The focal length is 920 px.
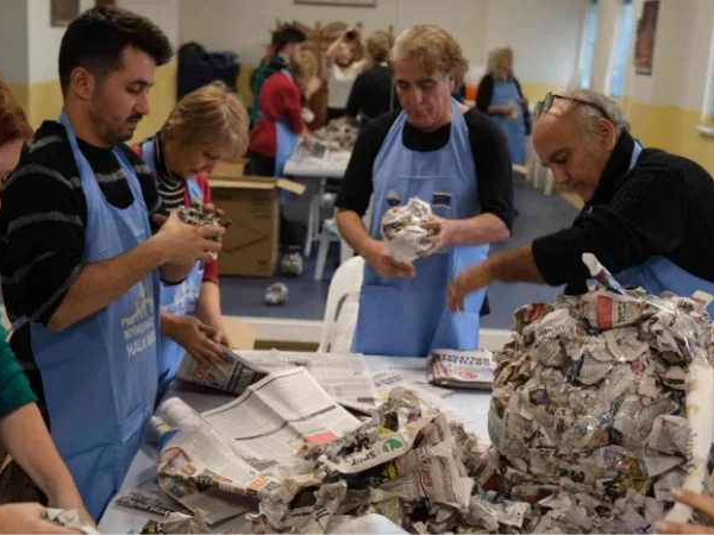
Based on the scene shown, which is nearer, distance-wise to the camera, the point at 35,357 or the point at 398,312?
the point at 35,357

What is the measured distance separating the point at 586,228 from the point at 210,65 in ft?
9.40

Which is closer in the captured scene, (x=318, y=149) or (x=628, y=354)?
(x=628, y=354)

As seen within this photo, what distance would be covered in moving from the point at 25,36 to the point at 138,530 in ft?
11.4

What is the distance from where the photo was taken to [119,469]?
2.06 metres

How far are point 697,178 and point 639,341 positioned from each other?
0.79 m

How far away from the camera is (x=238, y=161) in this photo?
4.69 meters

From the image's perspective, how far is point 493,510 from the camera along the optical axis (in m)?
1.56

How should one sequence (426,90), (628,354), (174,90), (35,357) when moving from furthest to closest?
(174,90)
(426,90)
(35,357)
(628,354)

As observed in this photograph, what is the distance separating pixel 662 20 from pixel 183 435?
3.88 meters

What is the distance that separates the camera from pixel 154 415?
2.26 meters

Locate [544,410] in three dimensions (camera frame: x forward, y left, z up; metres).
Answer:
(1.52, -0.31, -0.24)

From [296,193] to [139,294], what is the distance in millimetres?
2823

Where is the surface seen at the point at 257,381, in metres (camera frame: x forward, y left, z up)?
(2.42, 0.26, -0.30)

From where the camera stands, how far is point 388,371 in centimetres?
270

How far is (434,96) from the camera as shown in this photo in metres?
2.92

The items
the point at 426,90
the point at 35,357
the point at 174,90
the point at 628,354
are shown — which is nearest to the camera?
the point at 628,354

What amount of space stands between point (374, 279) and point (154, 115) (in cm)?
173

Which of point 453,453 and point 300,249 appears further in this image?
point 300,249

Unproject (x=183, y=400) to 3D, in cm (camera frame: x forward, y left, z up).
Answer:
(242, 45, -35)

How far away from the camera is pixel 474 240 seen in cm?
289

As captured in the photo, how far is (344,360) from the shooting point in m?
2.71

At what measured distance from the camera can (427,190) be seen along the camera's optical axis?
3.04 meters
